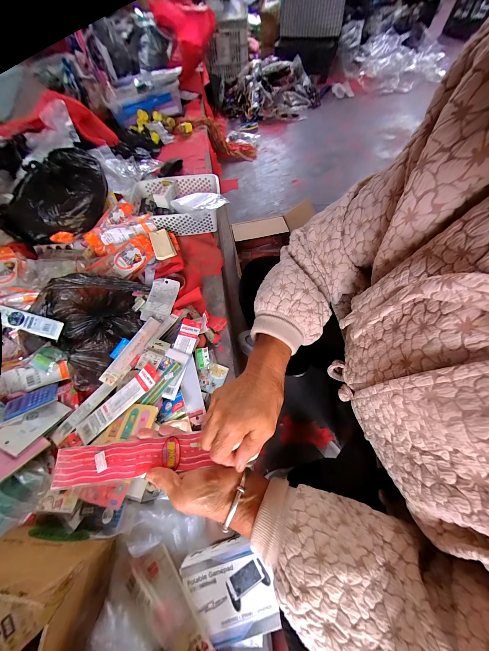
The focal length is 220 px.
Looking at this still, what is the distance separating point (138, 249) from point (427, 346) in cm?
74.1

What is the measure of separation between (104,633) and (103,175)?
1073mm

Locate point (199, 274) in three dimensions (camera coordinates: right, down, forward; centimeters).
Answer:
(-14.5, -16.5, 70.1)

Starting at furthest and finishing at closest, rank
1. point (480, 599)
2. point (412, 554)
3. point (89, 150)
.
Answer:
point (89, 150), point (412, 554), point (480, 599)

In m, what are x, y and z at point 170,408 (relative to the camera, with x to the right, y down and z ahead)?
(-0.174, 0.196, 0.513)

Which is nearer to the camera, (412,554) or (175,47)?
(412,554)

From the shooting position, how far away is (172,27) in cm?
106.6

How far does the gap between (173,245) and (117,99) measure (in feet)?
2.773

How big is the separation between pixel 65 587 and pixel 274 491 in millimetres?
346

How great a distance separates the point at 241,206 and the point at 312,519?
1157 millimetres

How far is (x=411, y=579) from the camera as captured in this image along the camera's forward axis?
0.166 meters

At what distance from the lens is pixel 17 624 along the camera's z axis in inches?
13.36

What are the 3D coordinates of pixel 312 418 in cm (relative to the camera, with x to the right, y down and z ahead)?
(21.2, 29.3, 68.1)

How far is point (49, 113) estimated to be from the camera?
82.5 cm

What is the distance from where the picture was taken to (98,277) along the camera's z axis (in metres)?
0.590

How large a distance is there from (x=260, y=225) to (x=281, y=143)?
3.166 feet

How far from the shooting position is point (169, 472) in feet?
0.836

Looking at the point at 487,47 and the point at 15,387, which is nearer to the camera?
the point at 487,47

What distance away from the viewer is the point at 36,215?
2.166ft

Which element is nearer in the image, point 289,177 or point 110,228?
point 110,228

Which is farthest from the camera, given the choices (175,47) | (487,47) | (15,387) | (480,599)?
(175,47)

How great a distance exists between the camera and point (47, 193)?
65.0 cm

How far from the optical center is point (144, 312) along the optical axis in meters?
0.634
